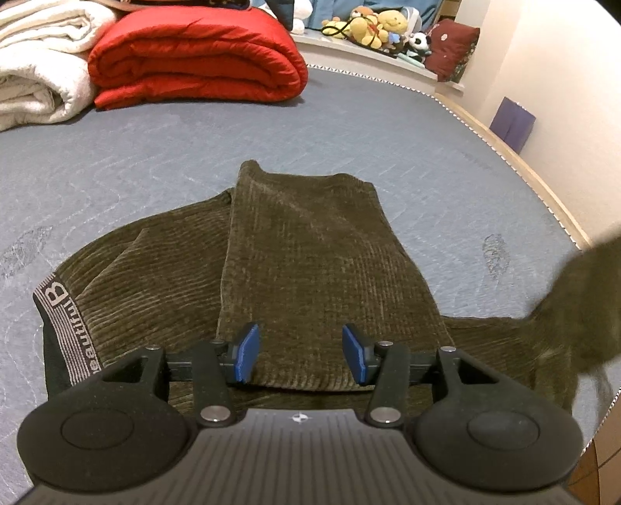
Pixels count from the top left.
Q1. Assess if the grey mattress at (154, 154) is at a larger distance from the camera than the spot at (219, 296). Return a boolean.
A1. true

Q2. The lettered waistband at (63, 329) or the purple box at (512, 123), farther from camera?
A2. the purple box

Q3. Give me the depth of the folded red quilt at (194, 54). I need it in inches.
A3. 20.7 in

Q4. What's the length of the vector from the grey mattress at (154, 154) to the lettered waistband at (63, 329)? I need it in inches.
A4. 14.6 in

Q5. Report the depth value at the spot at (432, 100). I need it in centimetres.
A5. 121.2 cm

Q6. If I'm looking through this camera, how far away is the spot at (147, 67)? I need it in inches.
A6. 20.7 in

